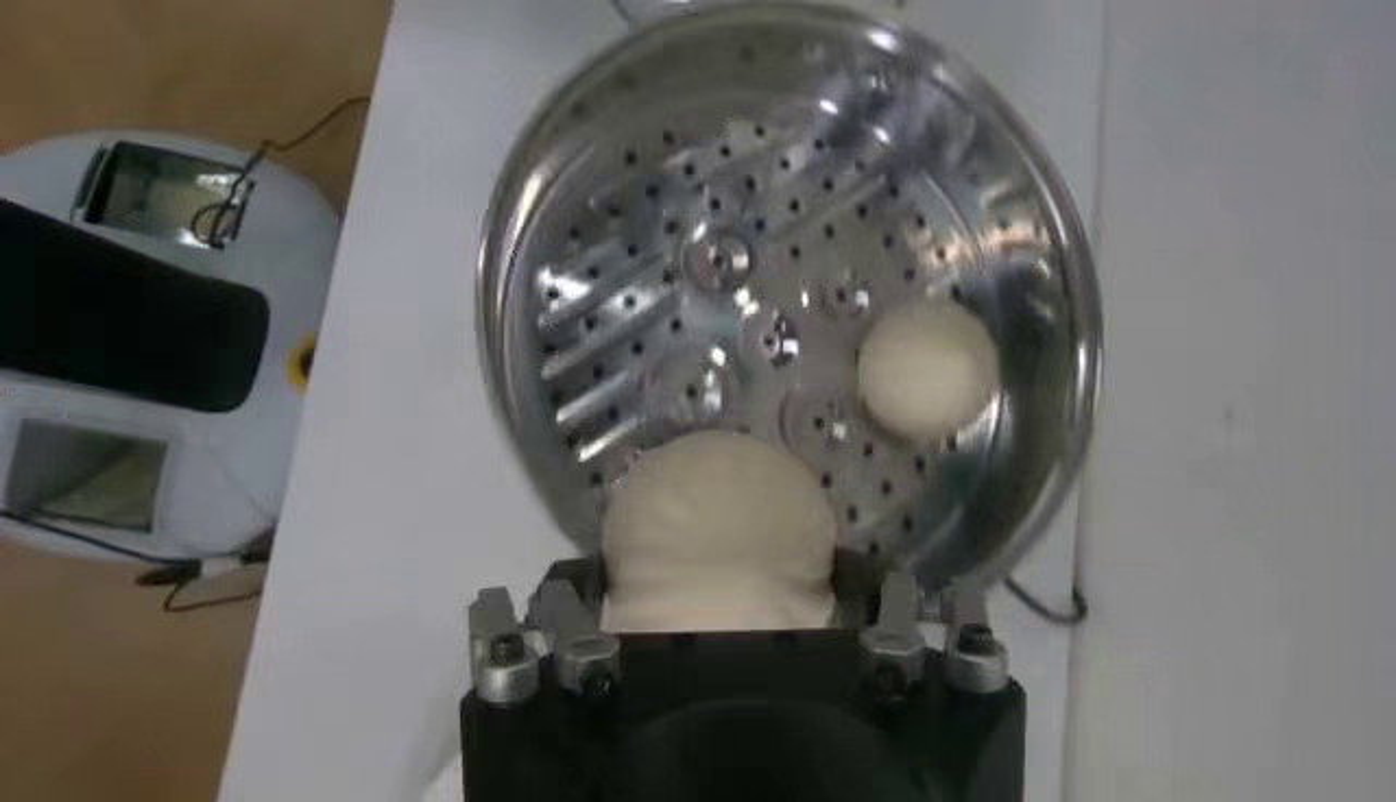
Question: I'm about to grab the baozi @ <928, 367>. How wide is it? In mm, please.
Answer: 73

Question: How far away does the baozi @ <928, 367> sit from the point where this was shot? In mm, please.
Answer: 371

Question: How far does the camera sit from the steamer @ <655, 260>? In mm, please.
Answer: 391

